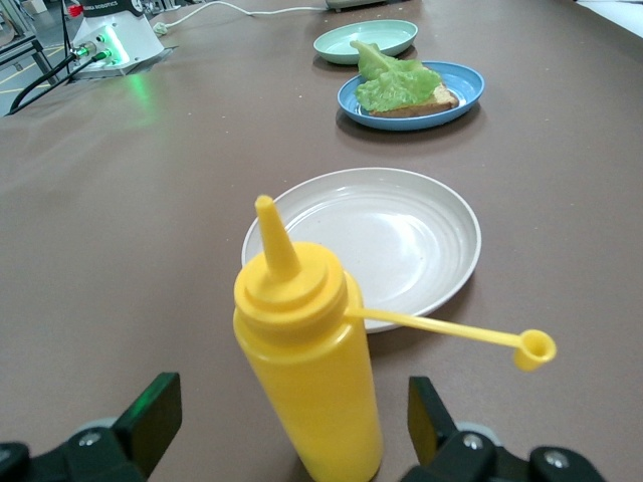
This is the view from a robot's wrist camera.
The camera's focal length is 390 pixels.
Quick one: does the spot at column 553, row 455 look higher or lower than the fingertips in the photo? The spot at column 553, row 455 is lower in the photo.
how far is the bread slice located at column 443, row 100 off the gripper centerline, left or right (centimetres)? Should be 16.8 cm to the right.
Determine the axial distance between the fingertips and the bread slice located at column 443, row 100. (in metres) 0.358 m from the fingertips.
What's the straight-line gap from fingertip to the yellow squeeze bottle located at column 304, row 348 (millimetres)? The yellow squeeze bottle located at column 304, row 348 is 48 mm away.
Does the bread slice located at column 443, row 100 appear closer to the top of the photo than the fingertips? Yes.
